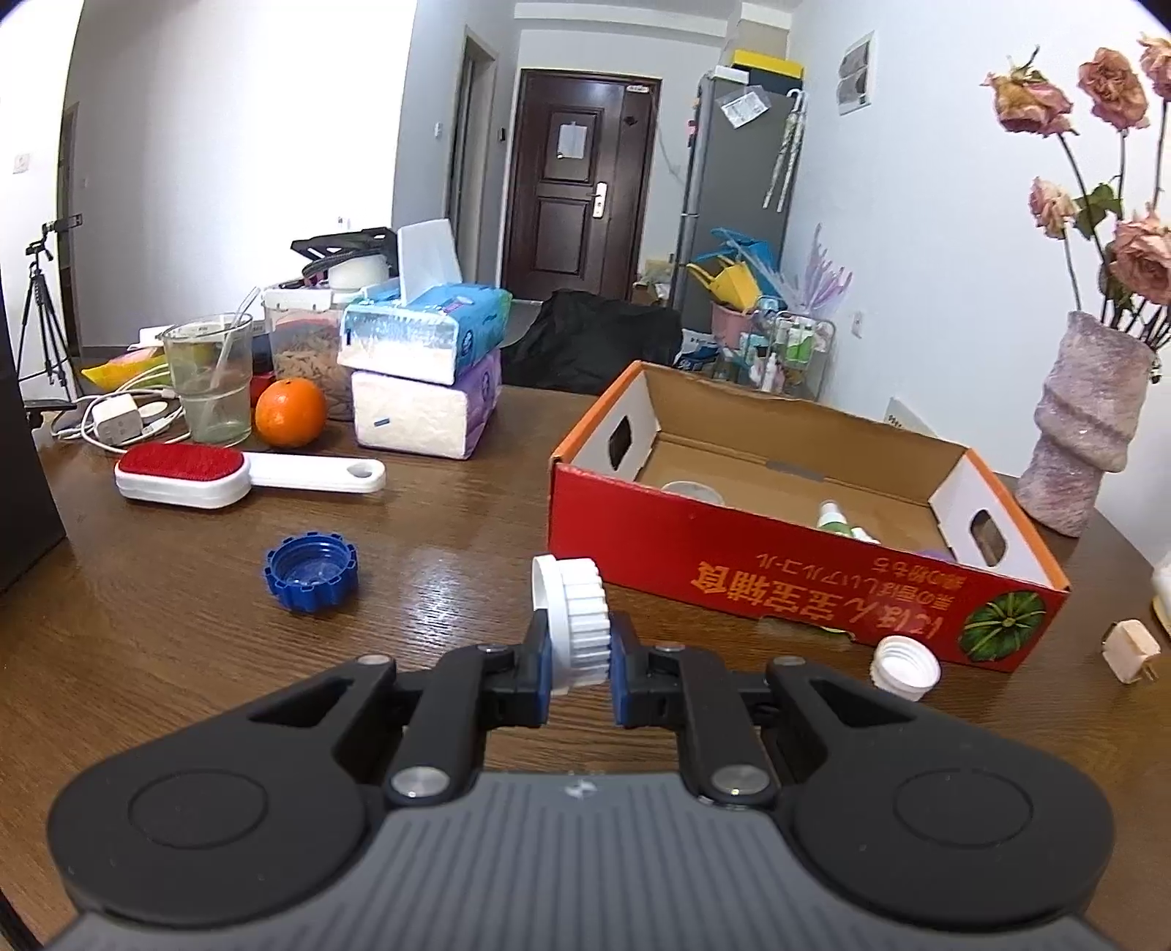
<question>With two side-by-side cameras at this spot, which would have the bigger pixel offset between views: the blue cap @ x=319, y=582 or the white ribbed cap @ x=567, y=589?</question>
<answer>the white ribbed cap</answer>
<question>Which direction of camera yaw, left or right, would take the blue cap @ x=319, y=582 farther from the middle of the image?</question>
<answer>right</answer>
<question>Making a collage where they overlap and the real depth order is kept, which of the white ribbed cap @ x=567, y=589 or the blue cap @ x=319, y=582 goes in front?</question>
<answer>the white ribbed cap</answer>
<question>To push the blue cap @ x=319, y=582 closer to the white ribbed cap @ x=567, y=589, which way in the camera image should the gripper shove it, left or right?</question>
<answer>right</answer>
